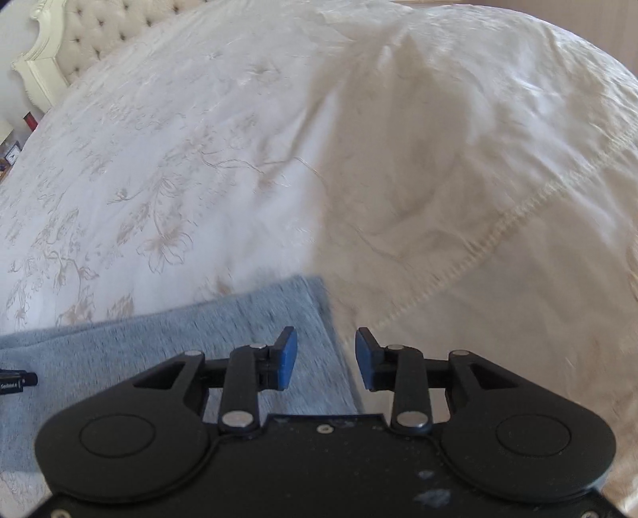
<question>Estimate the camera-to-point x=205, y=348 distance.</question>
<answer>220 mm</answer>
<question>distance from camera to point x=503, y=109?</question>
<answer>169 mm</answer>
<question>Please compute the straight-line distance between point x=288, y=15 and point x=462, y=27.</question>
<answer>724 mm</answer>
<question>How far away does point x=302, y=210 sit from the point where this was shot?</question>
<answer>286 mm</answer>
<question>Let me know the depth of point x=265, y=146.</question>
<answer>342 mm</answer>
